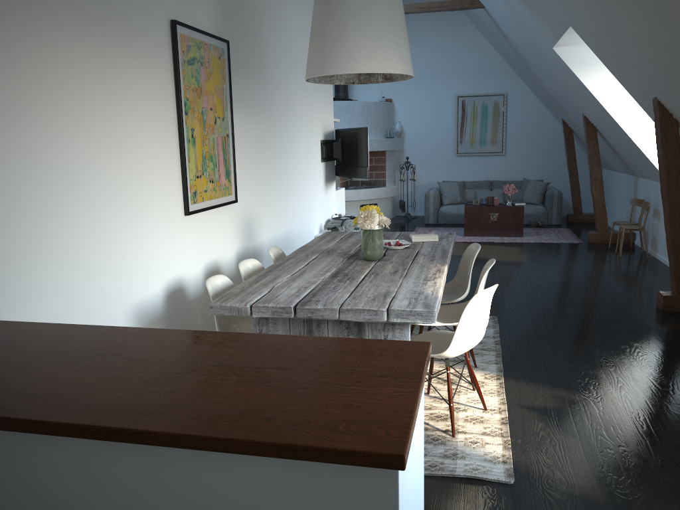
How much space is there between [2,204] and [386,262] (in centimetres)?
223

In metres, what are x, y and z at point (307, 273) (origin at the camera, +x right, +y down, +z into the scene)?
(-0.20, 0.11, 3.58)

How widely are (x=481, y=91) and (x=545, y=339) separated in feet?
26.4

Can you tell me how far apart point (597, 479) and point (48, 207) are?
109 inches

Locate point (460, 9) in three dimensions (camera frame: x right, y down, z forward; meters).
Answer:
(1.83, -3.74, 8.96)

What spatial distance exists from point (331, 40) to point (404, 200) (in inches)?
353

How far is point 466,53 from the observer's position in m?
11.5

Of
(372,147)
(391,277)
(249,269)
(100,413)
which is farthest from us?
(372,147)

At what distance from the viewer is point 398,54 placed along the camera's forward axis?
3508 millimetres

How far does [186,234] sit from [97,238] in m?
0.91

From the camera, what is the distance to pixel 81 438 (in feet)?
4.63

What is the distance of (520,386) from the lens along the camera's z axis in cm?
375

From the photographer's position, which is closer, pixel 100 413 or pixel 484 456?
pixel 100 413

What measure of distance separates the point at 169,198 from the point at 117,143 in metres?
0.59

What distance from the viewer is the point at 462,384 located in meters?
3.80

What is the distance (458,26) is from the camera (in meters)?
11.4

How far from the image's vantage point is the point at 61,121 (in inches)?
104

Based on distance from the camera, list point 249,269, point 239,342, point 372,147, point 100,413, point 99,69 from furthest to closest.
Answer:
1. point 372,147
2. point 249,269
3. point 99,69
4. point 239,342
5. point 100,413

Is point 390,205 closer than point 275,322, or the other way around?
point 275,322

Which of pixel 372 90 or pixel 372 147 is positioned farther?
pixel 372 90

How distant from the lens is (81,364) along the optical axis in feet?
5.90

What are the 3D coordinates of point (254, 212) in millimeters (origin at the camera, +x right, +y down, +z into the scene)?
(-719, -358, 4923)

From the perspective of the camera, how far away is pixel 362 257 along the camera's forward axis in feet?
13.2
